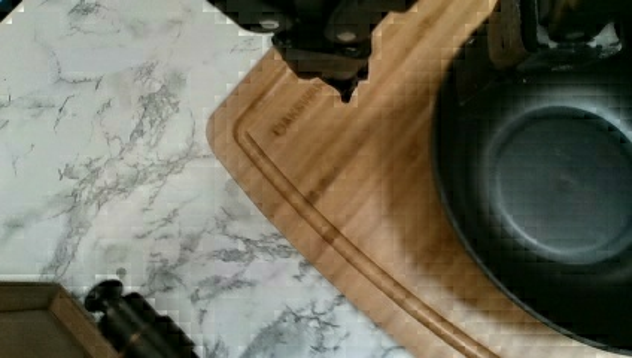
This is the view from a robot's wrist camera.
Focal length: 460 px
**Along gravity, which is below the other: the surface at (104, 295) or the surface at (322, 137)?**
It's the surface at (322, 137).

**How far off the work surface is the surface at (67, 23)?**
It's 0.0 inches up.

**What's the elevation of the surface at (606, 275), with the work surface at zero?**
It's 0.8 inches up.

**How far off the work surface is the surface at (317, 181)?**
It's 0.7 inches up.

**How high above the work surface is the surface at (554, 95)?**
It's 0.8 inches up.

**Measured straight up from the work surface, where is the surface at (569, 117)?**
Its height is 0.7 inches.

